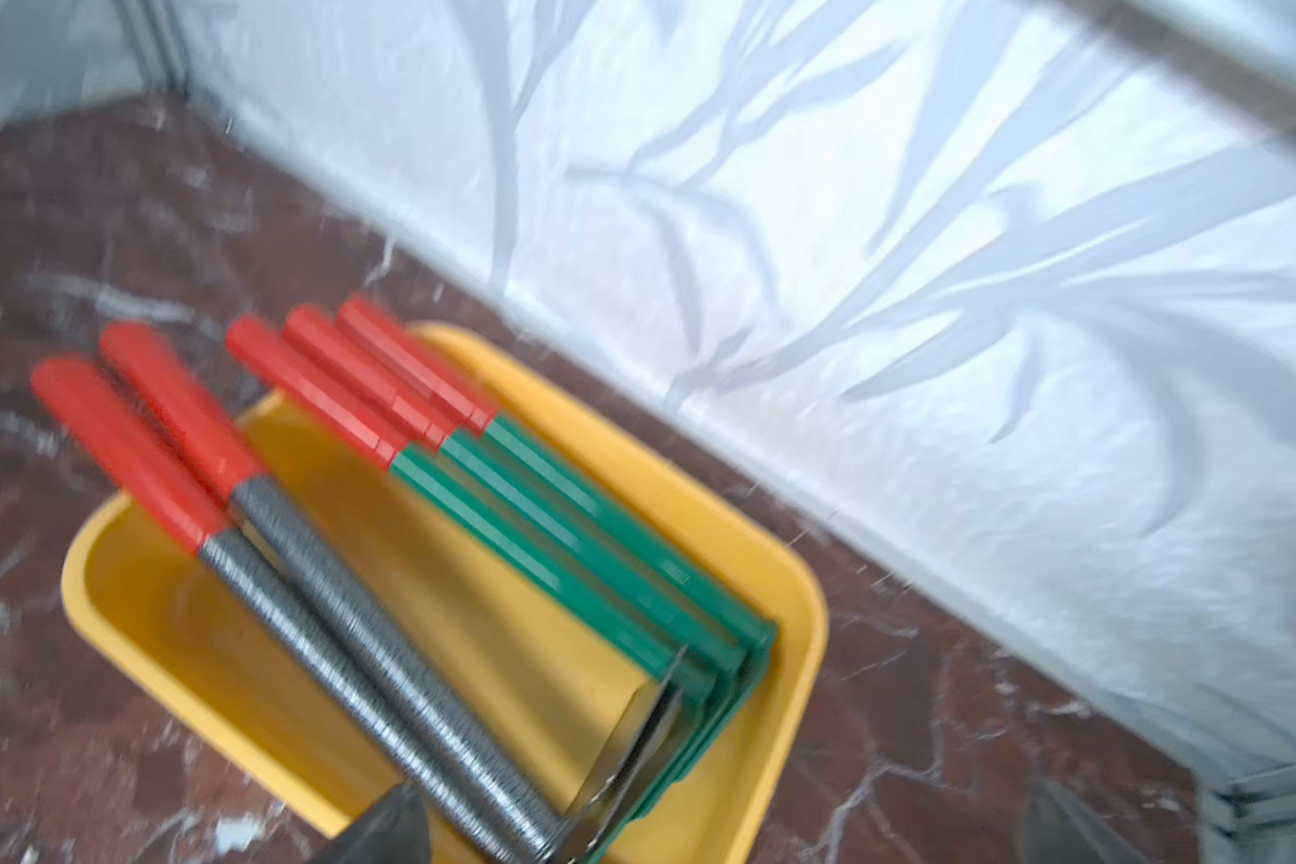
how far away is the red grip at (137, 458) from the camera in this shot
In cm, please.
Approx. 29.0 centimetres
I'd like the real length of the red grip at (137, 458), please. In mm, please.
Approx. 114 millimetres
